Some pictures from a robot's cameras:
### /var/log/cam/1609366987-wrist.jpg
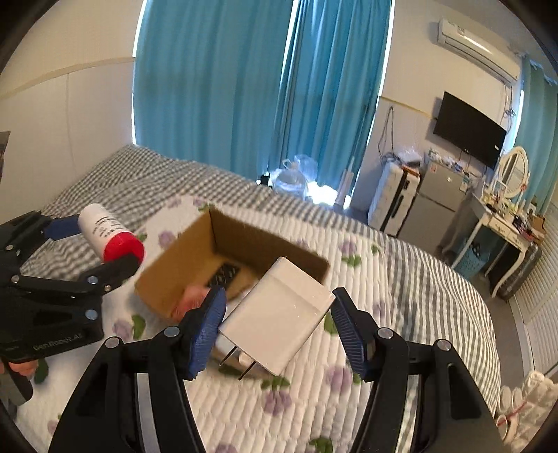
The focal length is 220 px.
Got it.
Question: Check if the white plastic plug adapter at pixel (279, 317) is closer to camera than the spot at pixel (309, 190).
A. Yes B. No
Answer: A.

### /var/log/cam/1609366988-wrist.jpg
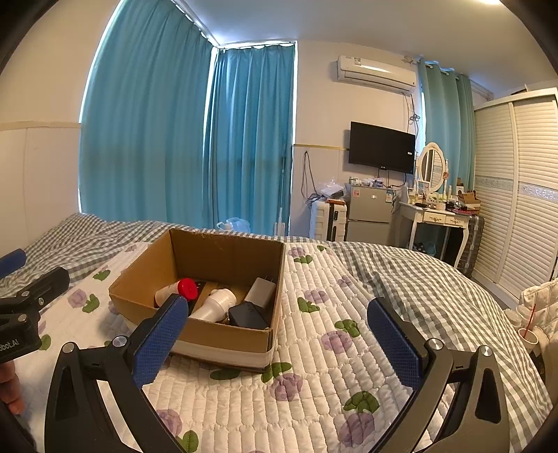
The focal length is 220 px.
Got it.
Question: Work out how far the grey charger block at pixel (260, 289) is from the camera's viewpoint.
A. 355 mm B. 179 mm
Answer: A.

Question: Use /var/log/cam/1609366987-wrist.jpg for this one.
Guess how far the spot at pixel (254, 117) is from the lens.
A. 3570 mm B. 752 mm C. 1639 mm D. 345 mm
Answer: C.

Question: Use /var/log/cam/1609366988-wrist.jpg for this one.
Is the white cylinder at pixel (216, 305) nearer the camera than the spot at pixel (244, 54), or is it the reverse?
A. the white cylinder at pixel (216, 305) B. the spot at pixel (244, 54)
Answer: A.

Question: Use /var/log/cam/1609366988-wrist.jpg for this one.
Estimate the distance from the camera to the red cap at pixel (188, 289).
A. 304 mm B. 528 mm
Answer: A.

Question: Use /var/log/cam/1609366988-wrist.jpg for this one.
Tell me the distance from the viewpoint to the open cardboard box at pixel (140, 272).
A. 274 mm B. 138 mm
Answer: A.

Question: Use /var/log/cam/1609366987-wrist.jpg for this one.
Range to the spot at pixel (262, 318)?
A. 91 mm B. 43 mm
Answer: A.

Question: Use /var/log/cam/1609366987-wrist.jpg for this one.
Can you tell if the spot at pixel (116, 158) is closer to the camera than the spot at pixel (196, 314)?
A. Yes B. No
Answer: B.

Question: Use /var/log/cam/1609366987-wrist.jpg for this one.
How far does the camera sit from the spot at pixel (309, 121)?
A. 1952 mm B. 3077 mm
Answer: A.

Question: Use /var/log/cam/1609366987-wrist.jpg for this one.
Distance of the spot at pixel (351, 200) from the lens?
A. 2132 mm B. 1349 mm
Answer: A.

